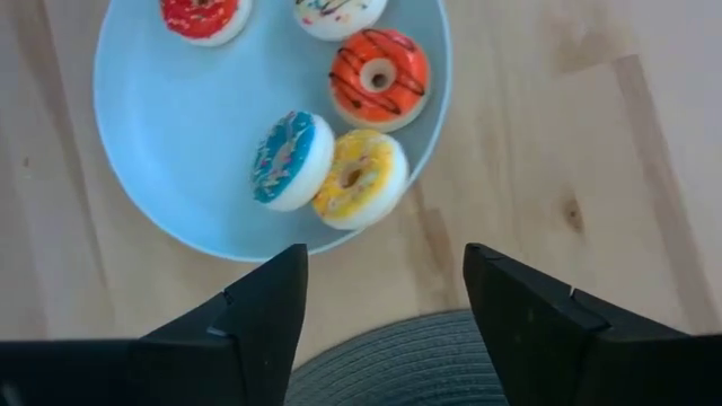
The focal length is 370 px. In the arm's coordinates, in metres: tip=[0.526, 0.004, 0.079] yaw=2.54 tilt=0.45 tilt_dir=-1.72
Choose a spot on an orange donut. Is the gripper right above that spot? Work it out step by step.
Orange donut: pixel (379, 74)
Spot straight below the gripper: (414, 245)
Offset right in the image ≈ -0.015 m
Offset up in the image ≈ 0.080 m
Image right, in the arm's axes = (cos(yaw), sin(yaw)) = (cos(2.54), sin(2.54)) = (-0.824, 0.566)
Image up, in the arm's axes = (-sin(yaw), cos(yaw)) = (-0.566, -0.824)
Move = offset right × image right + offset up × image up = -0.015 × (-0.824, 0.566) + 0.080 × (-0.566, -0.824) = (-0.033, -0.074) m
Target = tip + move = (0.526, 0.004) + (-0.033, -0.074) = (0.493, -0.070) m
Distance to move = √((-0.033)² + (-0.074)²) = 0.081 m
Lined up (within 0.02 m)? 0.081 ≥ 0.02, so no
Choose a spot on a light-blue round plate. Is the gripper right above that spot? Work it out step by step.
Light-blue round plate: pixel (192, 100)
Spot straight below the gripper: (414, 245)
Offset right in the image ≈ -0.121 m
Offset up in the image ≈ 0.077 m
Image right, in the arm's axes = (cos(yaw), sin(yaw)) = (cos(2.54), sin(2.54)) = (-0.824, 0.566)
Image up, in the arm's axes = (-sin(yaw), cos(yaw)) = (-0.566, -0.824)
Move = offset right × image right + offset up × image up = -0.121 × (-0.824, 0.566) + 0.077 × (-0.566, -0.824) = (0.056, -0.132) m
Target = tip + move = (0.526, 0.004) + (0.056, -0.132) = (0.582, -0.128) m
Distance to move = √(0.056² + (-0.132)²) = 0.143 m
Lined up (within 0.02 m)? 0.143 ≥ 0.02, so no
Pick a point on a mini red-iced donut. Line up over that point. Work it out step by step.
Mini red-iced donut: pixel (207, 20)
Spot straight below the gripper: (414, 245)
Offset right in the image ≈ -0.101 m
Offset up in the image ≈ 0.112 m
Image right, in the arm's axes = (cos(yaw), sin(yaw)) = (cos(2.54), sin(2.54)) = (-0.824, 0.566)
Image up, in the arm's axes = (-sin(yaw), cos(yaw)) = (-0.566, -0.824)
Move = offset right × image right + offset up × image up = -0.101 × (-0.824, 0.566) + 0.112 × (-0.566, -0.824) = (0.020, -0.149) m
Target = tip + move = (0.526, 0.004) + (0.020, -0.149) = (0.546, -0.145) m
Distance to move = √(0.020² + (-0.149)²) = 0.150 m
Lined up before the move (within 0.02 m)? 0.150 ≥ 0.02, so no
